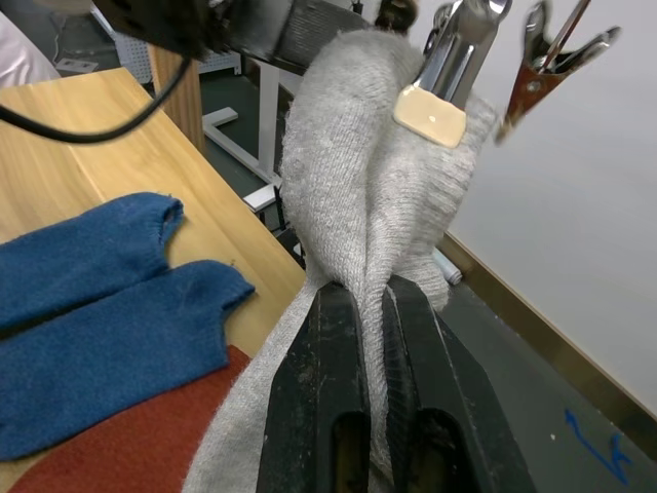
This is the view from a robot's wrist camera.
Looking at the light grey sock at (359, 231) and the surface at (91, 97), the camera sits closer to the light grey sock at (359, 231).
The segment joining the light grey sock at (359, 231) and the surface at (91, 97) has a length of 45 cm.
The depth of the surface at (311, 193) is 10 cm.
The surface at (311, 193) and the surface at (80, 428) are 22 cm apart.
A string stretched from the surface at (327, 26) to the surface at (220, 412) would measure 14 cm.
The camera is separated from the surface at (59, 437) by 22 cm.
